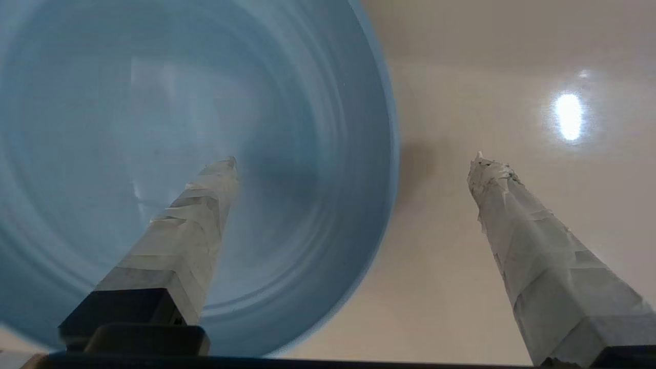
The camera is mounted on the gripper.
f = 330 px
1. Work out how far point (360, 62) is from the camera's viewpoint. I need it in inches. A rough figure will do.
5
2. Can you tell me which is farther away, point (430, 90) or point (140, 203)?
point (140, 203)
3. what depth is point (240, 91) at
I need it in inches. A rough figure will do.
6
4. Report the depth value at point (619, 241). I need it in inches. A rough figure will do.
6
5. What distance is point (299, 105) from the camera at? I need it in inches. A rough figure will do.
6
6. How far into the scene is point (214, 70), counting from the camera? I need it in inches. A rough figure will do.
6
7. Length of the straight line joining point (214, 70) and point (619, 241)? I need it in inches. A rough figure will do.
8
